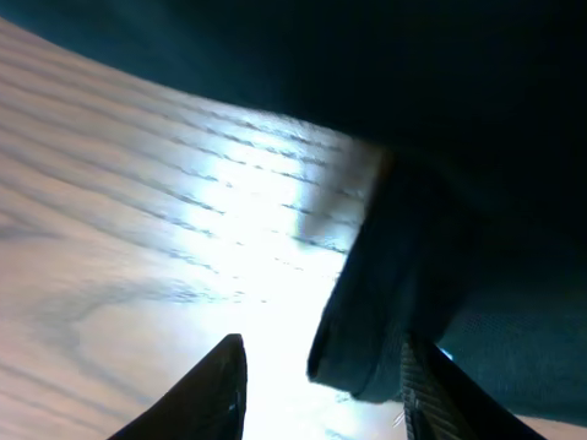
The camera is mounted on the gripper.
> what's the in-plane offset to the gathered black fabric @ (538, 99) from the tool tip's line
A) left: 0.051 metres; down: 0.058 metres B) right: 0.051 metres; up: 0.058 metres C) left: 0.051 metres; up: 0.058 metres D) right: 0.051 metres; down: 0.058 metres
B
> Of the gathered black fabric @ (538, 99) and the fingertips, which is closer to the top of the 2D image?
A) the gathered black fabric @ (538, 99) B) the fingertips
A
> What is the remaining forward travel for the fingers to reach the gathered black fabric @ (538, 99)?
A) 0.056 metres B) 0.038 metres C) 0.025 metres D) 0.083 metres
C
